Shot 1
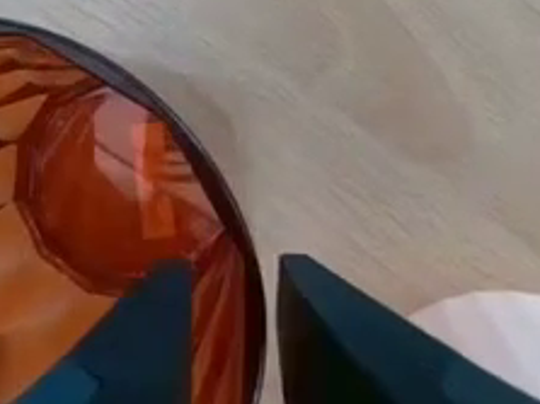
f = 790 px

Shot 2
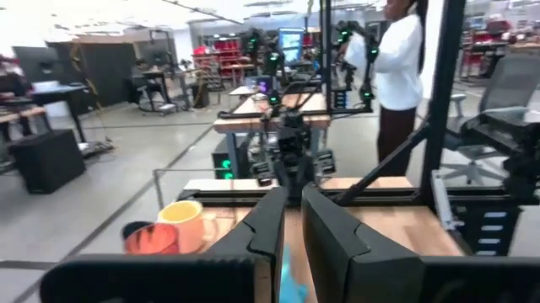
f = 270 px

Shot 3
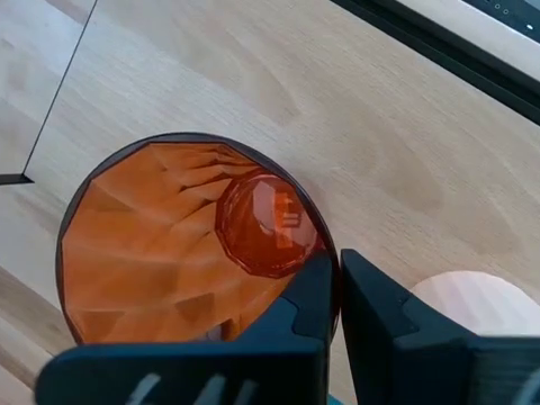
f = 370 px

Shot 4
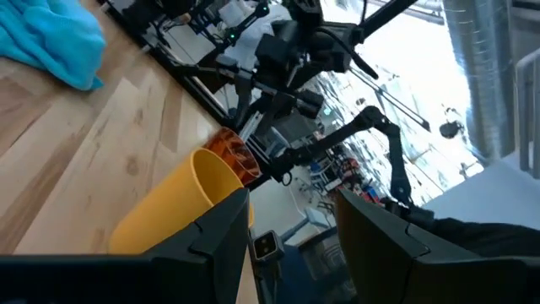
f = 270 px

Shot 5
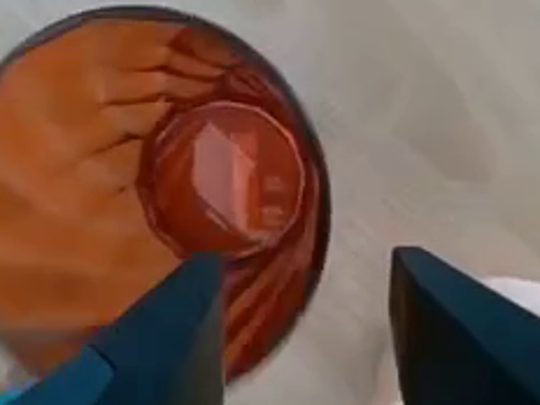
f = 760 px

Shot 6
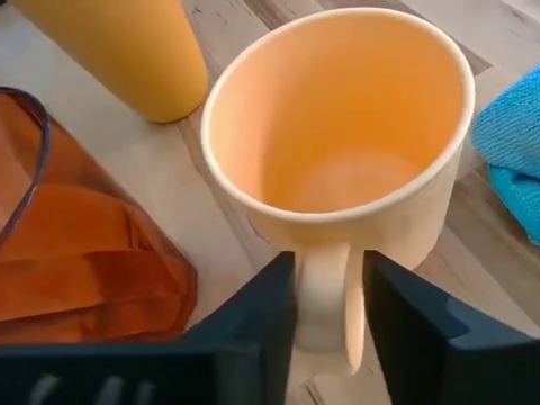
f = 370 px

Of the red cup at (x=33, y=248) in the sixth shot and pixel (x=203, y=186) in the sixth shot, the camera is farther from pixel (x=203, y=186) in the sixth shot.
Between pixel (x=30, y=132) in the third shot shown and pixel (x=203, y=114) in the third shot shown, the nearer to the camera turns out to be pixel (x=203, y=114) in the third shot shown.
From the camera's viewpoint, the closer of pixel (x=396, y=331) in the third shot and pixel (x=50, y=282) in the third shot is pixel (x=396, y=331) in the third shot.
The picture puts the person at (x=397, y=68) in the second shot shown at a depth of 180 cm.
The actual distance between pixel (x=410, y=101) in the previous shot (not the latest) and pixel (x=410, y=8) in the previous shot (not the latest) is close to 3 cm.
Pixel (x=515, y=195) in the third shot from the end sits 277 cm from the camera.
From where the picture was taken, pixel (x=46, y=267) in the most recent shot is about 11 cm away.
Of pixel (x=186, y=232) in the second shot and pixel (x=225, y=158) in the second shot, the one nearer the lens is pixel (x=186, y=232) in the second shot.
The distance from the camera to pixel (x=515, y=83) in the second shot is 206 cm.
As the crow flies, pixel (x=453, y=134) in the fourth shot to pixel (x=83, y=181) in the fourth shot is 468 cm.
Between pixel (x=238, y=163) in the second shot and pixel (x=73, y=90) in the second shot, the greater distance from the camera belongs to pixel (x=73, y=90) in the second shot.
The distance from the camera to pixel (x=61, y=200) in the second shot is 280 cm.
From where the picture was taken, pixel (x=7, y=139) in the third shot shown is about 33 cm away.
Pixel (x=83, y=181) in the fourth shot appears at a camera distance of 28 cm.
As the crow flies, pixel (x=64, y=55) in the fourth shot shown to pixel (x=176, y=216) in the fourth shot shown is 25 cm.
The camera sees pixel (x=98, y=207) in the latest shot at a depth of 13 cm.
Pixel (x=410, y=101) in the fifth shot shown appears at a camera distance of 27 cm.
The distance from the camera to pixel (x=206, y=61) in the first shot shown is 22 cm.
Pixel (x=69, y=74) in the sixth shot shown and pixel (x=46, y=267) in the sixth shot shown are 32 cm apart.
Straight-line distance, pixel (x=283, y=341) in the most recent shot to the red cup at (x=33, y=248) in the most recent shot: 7 cm.
